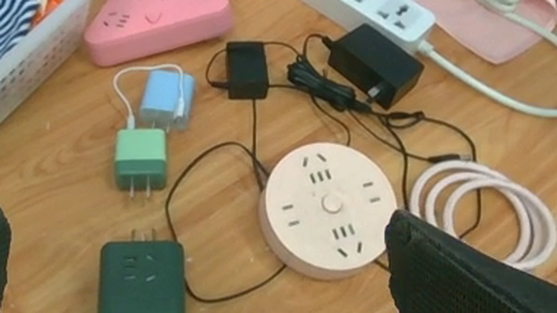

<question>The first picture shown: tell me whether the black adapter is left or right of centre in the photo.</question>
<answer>right</answer>
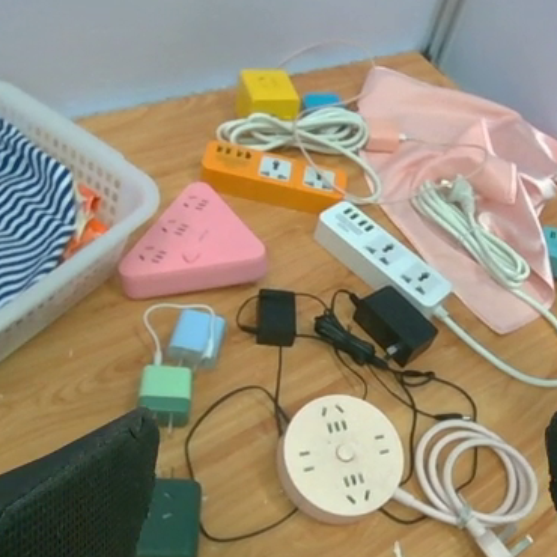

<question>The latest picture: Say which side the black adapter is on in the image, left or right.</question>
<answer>right</answer>
